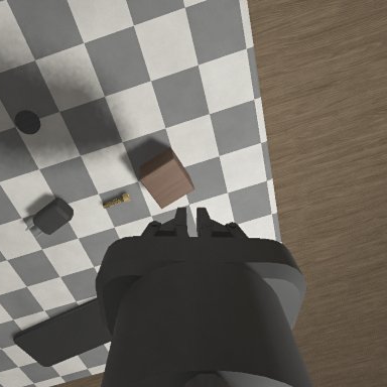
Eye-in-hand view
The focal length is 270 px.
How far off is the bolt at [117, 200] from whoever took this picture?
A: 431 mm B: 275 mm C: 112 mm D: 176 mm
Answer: B
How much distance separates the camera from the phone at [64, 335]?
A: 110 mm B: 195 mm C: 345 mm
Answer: C
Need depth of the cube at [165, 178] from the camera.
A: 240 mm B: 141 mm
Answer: A
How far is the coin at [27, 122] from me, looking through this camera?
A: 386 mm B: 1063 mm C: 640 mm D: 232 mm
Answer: D
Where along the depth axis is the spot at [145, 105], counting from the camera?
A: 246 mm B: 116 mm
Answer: A
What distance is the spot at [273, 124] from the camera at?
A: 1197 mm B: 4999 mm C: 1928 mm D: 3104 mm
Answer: A
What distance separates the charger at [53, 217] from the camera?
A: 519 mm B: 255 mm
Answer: B
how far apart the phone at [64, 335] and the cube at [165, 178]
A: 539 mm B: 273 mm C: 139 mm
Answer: B
